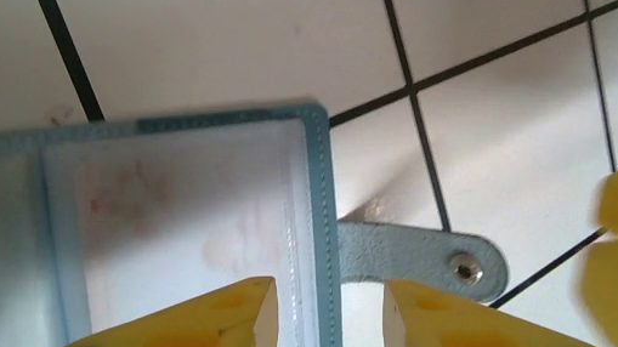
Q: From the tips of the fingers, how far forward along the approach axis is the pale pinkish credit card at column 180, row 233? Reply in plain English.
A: Ignoring sideways offset, the pale pinkish credit card at column 180, row 233 is ahead of the fingertips along the gripper's pointing direction by 4.2 centimetres.
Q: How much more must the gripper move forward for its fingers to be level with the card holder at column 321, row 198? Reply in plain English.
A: The forward distance from the fingertips along the gripper's axis to the card holder at column 321, row 198 is 6.1 centimetres.
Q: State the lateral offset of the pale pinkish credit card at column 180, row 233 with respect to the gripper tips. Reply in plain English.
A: The horizontal offset in the image from the tool tip to the pale pinkish credit card at column 180, row 233 is 4.3 centimetres to the left.
